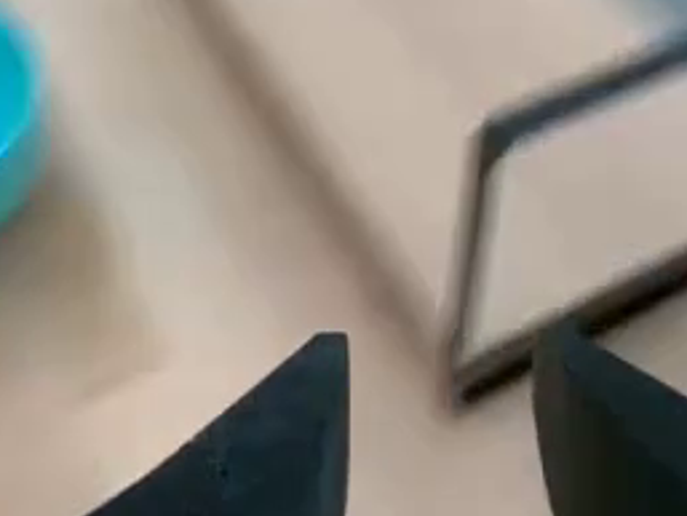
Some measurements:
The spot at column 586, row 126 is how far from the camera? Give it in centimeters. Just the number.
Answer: 39.3
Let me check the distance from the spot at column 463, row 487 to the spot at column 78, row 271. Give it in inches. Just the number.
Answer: 7.9
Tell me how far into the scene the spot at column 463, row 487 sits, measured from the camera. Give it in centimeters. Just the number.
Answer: 34.9
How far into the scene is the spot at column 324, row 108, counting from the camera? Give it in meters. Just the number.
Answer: 0.407
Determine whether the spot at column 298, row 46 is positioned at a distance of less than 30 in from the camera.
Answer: Yes.
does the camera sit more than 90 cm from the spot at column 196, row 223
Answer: No.
